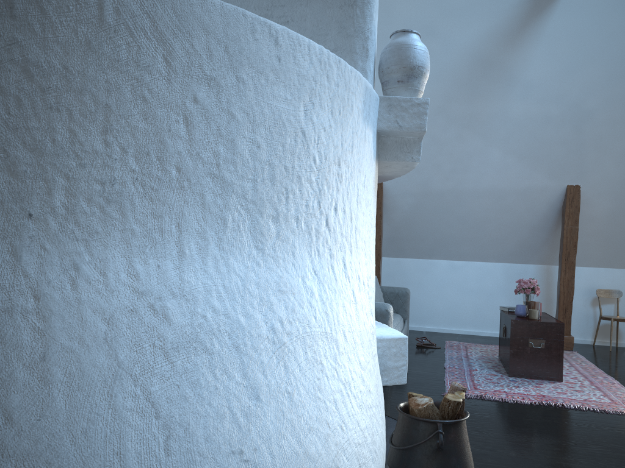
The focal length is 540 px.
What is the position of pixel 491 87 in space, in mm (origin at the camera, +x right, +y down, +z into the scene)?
(1841, -1514, 5582)

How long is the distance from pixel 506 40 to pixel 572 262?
8.60 feet

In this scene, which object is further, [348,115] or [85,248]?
[348,115]

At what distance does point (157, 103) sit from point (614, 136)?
5.68 metres

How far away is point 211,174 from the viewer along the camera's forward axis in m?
1.28

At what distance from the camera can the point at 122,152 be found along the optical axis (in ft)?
3.81

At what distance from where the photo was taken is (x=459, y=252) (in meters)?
7.00

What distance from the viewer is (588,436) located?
3.13 metres

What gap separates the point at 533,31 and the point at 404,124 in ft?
12.8

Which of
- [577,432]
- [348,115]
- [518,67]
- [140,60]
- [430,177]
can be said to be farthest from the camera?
[430,177]

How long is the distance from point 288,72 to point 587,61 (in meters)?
4.82

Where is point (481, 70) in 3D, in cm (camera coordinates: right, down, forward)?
(171, -166, 550)

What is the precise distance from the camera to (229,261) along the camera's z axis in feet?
4.19

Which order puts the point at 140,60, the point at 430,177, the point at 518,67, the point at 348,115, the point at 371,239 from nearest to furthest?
1. the point at 140,60
2. the point at 348,115
3. the point at 371,239
4. the point at 518,67
5. the point at 430,177

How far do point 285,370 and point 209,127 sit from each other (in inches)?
23.4

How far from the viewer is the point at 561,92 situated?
215 inches

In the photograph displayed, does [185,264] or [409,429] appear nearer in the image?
[185,264]

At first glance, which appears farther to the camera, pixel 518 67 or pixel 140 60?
pixel 518 67

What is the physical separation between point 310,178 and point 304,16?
89 cm

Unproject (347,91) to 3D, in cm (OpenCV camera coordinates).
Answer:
(11, -45, 169)

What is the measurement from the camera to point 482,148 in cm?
603

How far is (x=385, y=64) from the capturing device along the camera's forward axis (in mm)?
2104

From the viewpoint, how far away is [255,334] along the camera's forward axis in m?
1.23
